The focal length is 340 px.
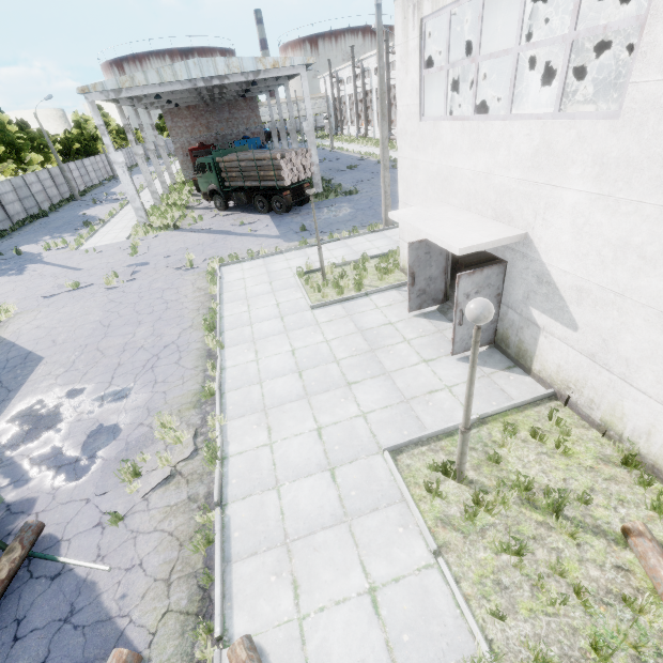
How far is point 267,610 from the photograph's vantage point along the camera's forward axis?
4.67 m

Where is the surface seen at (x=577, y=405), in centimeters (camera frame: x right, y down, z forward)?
(471, 141, 653)

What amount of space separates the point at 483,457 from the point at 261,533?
4022 mm

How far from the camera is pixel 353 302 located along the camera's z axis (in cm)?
1147

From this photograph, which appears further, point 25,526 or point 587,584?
point 25,526

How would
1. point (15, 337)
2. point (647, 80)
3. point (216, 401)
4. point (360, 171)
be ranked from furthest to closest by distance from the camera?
point (360, 171) > point (15, 337) > point (216, 401) > point (647, 80)

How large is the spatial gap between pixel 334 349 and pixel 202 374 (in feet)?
11.8

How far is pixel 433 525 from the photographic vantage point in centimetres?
528

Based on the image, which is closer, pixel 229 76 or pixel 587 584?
pixel 587 584

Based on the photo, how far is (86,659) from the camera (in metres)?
4.49

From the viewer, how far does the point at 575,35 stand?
4.89m

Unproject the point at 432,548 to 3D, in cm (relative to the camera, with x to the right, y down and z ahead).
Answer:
(144, 308, 490)

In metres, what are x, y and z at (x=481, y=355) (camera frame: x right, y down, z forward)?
(3.69, 0.58, 8.39)

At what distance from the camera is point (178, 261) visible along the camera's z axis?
17.2m

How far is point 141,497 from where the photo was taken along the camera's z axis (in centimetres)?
633

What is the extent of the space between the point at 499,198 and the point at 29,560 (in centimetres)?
1077

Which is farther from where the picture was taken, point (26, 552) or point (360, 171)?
point (360, 171)

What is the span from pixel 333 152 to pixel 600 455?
51.1 meters

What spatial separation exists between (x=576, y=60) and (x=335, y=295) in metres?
10.6

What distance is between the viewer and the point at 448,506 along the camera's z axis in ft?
18.0

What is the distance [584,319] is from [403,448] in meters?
3.91

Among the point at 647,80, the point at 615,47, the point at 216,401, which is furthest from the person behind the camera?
the point at 615,47

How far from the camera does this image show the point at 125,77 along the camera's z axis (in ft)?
65.2
